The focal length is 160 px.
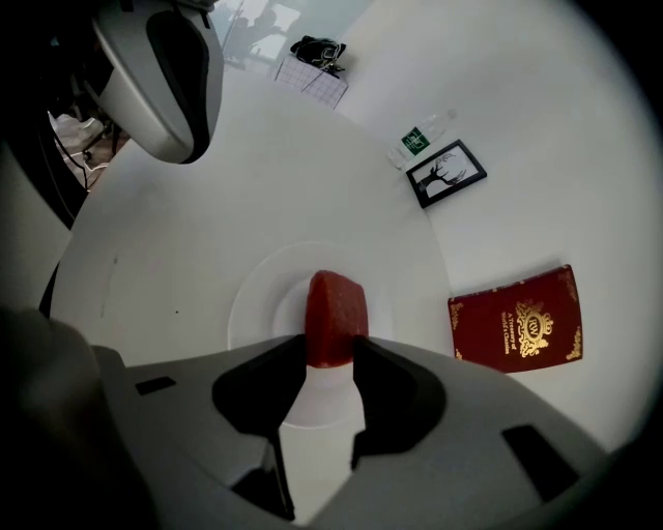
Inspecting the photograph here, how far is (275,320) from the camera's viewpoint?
0.11 m

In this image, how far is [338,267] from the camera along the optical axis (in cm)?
15.2

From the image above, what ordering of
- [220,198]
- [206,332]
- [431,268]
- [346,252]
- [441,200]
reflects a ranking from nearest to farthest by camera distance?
1. [206,332]
2. [220,198]
3. [346,252]
4. [431,268]
5. [441,200]

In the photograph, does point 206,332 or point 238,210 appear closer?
point 206,332

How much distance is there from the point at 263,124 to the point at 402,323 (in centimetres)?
33.3

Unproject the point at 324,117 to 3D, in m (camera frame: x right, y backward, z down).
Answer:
(-0.019, -0.283, -0.326)

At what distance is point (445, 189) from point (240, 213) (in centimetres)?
48.7

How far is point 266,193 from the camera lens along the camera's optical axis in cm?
13.7

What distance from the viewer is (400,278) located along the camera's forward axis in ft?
0.71

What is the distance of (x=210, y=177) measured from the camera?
4.28 inches

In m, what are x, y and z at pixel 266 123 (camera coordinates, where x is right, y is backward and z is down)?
(-0.094, -0.171, -0.195)

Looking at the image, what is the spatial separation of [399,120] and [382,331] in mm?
714

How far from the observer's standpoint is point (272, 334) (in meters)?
0.11

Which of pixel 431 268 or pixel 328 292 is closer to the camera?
pixel 328 292

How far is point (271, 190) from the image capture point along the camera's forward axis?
0.463ft

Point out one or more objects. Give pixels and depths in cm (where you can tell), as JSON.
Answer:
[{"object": "table", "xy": [155, 248]}, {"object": "white plate", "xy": [249, 303], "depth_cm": 9.8}]

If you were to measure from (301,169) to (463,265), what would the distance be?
41.3cm

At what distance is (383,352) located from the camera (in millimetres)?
72
